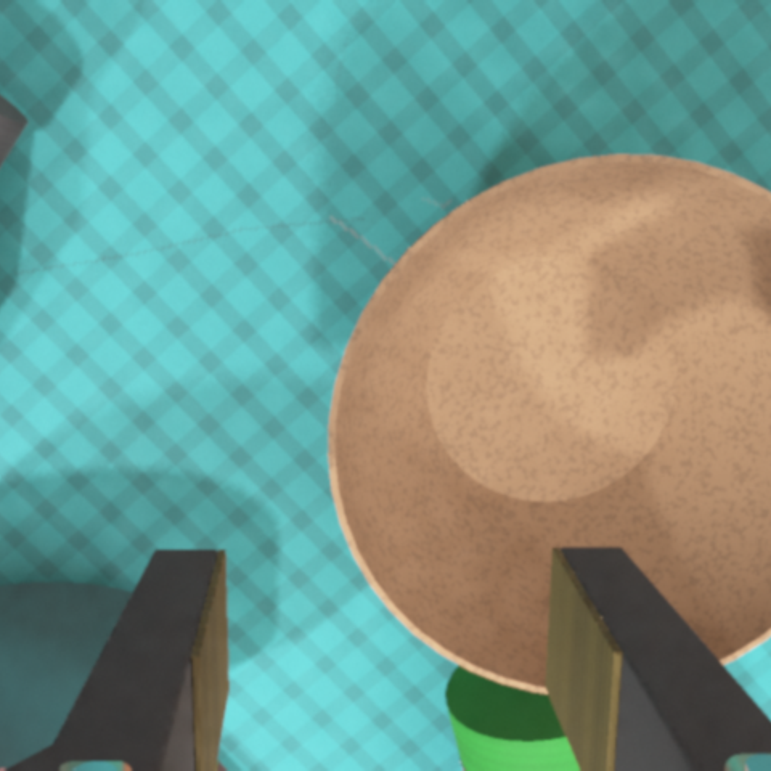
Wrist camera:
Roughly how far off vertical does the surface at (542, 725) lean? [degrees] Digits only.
0
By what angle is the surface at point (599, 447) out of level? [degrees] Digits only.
0
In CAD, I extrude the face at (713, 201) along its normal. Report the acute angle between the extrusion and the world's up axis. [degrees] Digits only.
72
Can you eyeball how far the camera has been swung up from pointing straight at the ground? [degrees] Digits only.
14
